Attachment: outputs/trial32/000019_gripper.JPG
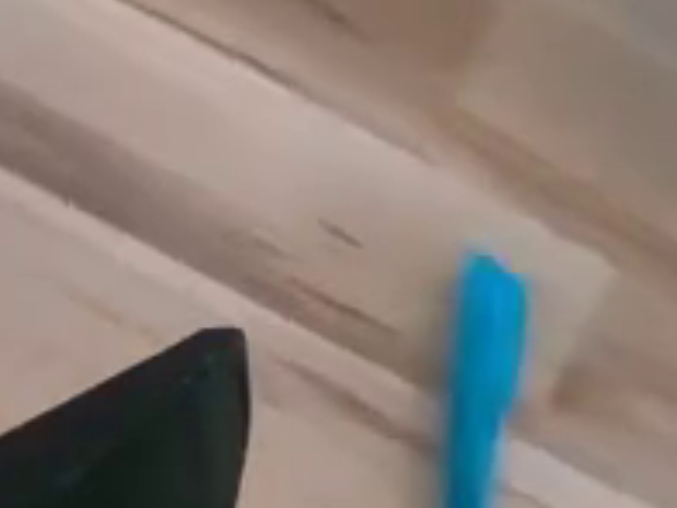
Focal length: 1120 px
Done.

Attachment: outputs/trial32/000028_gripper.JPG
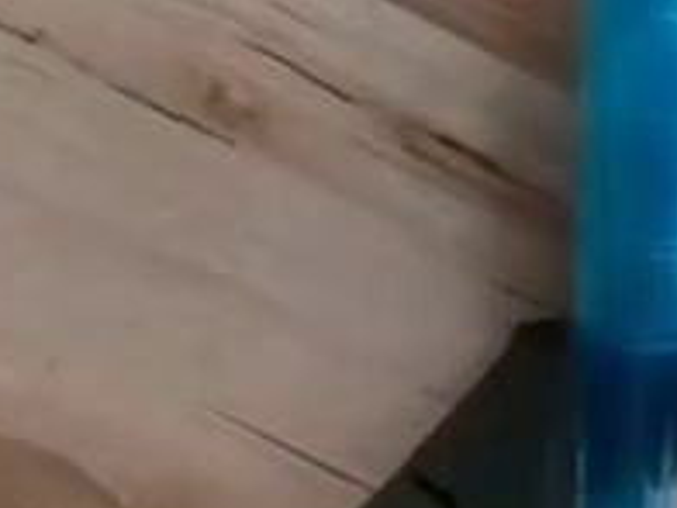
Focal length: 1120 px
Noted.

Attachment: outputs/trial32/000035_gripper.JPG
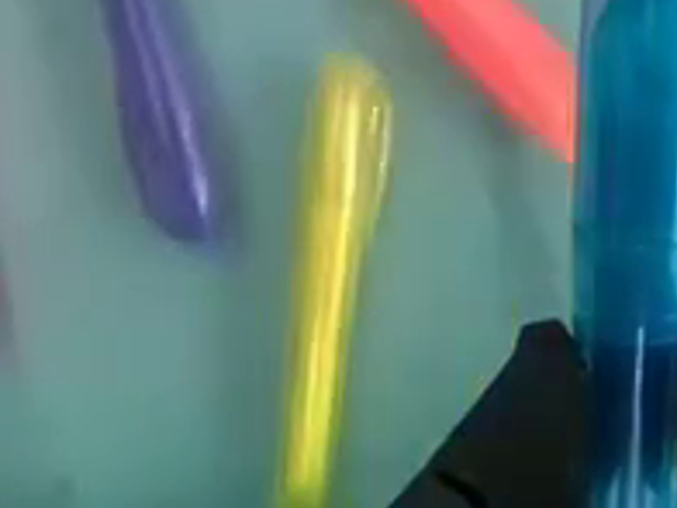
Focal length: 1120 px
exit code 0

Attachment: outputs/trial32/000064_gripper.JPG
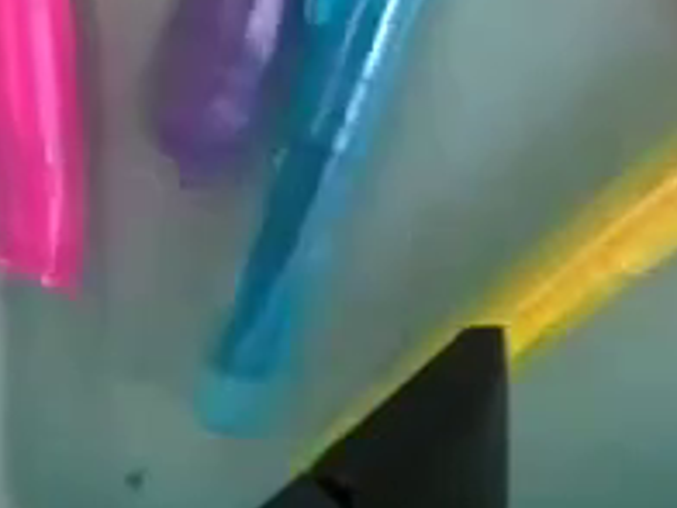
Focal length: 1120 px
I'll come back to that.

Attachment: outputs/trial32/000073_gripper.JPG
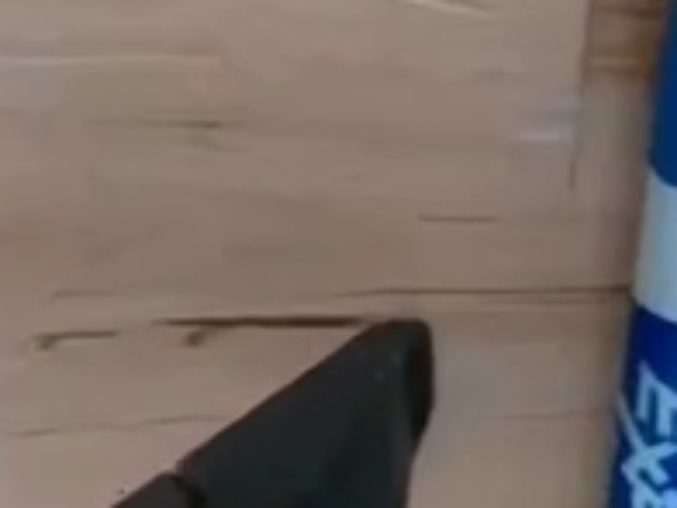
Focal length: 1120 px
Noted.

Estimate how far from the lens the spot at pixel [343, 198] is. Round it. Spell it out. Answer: Three inches.
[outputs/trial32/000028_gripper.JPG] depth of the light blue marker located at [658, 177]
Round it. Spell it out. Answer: Three inches.
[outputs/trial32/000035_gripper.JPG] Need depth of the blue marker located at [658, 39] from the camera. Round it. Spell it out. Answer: Three inches.
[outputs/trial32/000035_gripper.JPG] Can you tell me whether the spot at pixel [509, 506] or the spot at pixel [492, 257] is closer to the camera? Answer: The spot at pixel [509, 506].
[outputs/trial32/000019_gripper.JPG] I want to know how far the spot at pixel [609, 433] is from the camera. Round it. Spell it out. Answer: Ten inches.
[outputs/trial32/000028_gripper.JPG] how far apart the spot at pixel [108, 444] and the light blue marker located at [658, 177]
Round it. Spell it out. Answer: Two inches.
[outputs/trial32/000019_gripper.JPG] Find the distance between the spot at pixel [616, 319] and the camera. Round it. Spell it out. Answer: Nine inches.
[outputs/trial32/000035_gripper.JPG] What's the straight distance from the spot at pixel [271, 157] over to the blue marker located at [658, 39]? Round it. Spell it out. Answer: Five inches.
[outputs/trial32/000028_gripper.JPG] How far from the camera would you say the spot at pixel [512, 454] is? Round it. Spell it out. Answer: Three inches.
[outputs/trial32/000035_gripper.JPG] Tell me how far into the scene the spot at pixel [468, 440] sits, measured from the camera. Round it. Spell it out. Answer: Three inches.
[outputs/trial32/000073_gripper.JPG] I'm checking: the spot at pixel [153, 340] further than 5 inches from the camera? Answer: No.
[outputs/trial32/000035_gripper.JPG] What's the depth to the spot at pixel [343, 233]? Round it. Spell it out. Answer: Eight inches.
